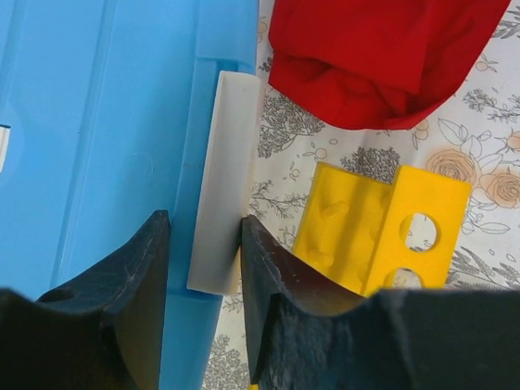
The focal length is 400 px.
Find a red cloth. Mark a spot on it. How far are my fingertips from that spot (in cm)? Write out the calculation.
Where the fingertips would meet: at (205, 223), depth ≈ 14.9 cm
Red cloth: at (385, 21), depth ≈ 27.6 cm
Forward = object depth − fingertip depth = 27.6 − 14.9 = 12.7 cm
Right of the fingertips ≈ 12.4 cm
Down from the fingertips ≈ -12.4 cm
Total distance = √(forward² + right² + down²) = √(12.7² + 12.4² + (-12.4)²) = 21.7 cm
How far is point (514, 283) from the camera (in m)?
0.29
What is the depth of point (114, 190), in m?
0.15
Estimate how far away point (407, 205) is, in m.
0.23
